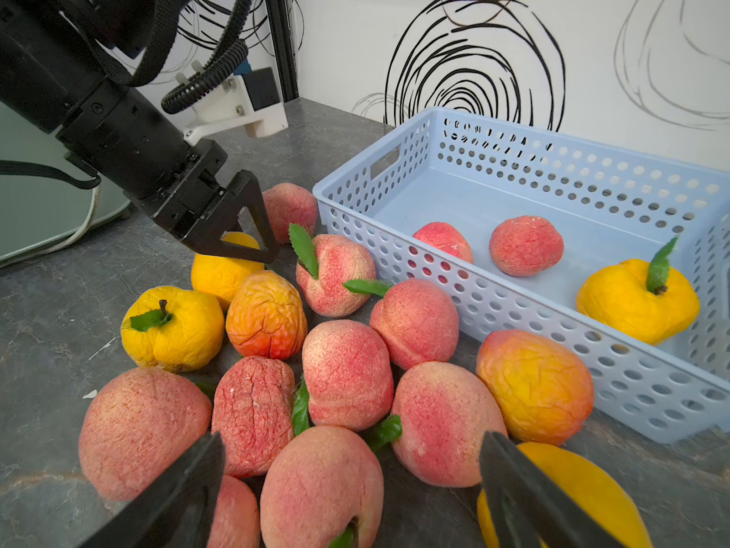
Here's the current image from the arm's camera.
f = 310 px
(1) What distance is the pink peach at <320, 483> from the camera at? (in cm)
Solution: 15 cm.
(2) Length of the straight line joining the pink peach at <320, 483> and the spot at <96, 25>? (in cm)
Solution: 25 cm.
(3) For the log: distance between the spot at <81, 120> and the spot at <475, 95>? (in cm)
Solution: 53 cm.
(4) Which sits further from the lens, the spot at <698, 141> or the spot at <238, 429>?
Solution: The spot at <698, 141>.
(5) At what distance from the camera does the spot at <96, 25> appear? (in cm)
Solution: 16 cm.
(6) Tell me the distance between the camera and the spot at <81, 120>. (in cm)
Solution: 17 cm.
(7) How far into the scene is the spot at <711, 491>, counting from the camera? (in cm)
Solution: 21 cm.
